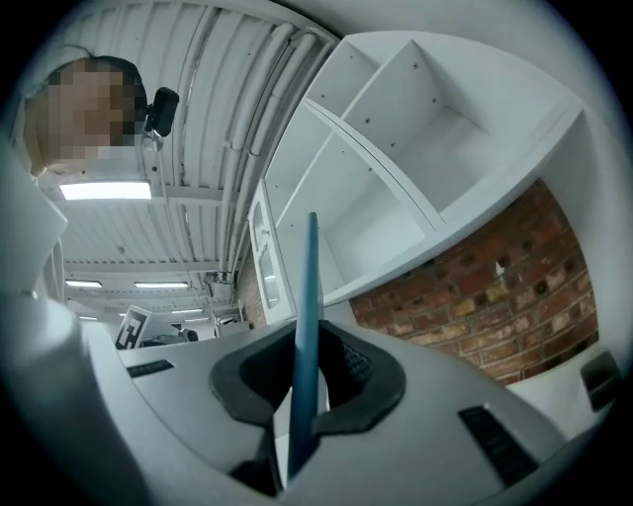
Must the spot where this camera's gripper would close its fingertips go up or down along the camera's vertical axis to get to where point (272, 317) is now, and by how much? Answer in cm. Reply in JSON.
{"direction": "down", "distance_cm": 23.1}

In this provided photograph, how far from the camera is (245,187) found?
1358 millimetres

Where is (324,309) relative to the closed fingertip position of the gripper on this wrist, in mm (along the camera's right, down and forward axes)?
(45, 156, 379)

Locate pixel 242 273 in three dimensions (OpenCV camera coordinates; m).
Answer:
(-1.403, 0.493, 2.790)

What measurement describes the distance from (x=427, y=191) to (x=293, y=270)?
1.577 ft

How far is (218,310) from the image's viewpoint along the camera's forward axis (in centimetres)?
274.7

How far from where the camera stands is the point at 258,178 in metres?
1.381

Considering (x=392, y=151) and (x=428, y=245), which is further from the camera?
(x=392, y=151)

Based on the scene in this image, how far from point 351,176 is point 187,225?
255.6cm

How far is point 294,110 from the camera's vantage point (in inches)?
35.01

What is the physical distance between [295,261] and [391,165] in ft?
1.370

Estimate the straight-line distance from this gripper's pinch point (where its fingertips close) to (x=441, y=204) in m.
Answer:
0.438

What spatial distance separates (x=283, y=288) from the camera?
0.459 m

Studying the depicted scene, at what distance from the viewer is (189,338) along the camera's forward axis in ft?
0.471

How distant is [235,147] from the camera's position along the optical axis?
99.0 cm

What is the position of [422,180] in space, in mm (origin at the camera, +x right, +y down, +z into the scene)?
(311, -195, 351)

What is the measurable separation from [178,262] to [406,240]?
365.5cm

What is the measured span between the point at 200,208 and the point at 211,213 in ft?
0.612

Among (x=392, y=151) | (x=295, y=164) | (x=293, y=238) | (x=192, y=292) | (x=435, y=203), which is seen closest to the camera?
(x=435, y=203)

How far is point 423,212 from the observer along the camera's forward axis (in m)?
0.171

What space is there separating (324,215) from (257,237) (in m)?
0.386

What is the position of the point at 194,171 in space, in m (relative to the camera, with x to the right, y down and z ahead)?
(-1.339, -0.866, 1.309)

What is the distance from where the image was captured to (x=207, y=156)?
1.244 metres

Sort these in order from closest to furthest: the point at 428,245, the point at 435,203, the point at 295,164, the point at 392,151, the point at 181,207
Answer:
the point at 428,245 → the point at 435,203 → the point at 392,151 → the point at 295,164 → the point at 181,207

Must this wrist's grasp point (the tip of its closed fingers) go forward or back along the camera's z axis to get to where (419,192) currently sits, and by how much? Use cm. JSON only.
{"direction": "forward", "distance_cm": 6.5}

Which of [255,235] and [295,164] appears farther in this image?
[255,235]

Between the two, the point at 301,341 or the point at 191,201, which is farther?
the point at 191,201
